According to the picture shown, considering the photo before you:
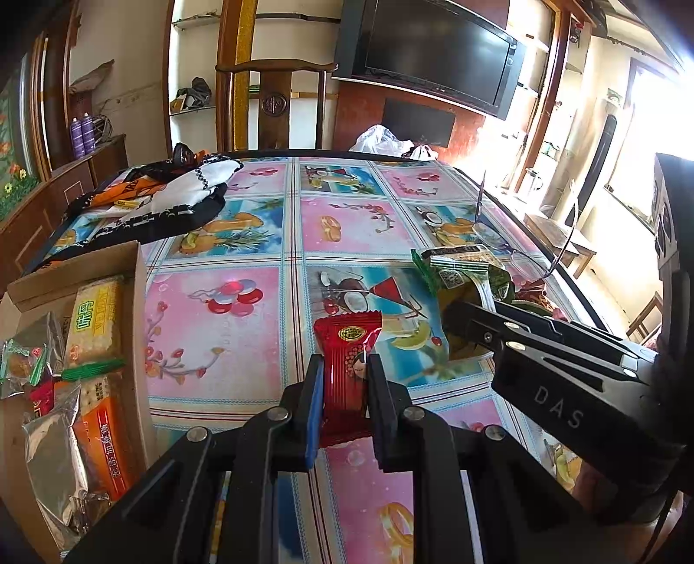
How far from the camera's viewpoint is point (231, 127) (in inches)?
31.29

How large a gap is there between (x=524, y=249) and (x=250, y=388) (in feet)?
1.212

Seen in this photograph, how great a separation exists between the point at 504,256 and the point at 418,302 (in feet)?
0.554

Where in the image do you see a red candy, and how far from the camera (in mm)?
[347,369], 113 mm

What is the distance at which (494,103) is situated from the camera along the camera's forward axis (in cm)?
123.0

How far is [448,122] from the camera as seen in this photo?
4.641 feet

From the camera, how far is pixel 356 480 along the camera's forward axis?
12.2 centimetres

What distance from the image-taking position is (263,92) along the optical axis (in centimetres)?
75.6

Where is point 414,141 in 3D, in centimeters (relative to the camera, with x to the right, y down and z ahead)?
(44.2, -96.2, 147.2)

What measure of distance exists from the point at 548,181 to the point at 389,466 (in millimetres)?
2694

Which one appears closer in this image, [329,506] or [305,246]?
[329,506]

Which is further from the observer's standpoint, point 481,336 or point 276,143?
point 276,143

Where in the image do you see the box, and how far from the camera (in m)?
(139, 330), 0.147 m

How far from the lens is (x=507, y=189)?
1.899 metres

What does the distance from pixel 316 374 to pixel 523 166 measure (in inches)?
96.45

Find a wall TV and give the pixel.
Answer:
(438, 48)

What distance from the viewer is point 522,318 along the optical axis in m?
0.131

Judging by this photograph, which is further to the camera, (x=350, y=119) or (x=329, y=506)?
(x=350, y=119)

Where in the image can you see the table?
[356,226]

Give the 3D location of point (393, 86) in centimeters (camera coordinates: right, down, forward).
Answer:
(25.8, -110.7, 110.3)

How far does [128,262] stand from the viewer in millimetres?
185
